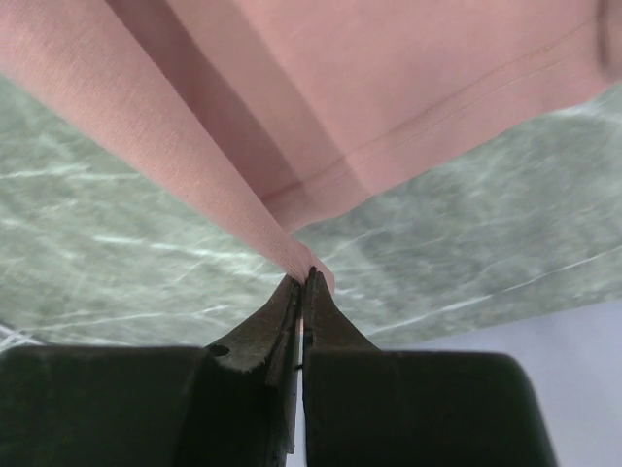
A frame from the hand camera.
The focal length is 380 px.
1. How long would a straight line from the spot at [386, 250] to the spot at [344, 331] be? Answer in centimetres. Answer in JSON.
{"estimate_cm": 12.0}
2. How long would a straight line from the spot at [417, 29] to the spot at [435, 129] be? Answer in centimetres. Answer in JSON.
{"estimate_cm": 3.8}
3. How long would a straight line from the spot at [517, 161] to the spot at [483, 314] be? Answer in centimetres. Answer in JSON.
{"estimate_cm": 12.6}
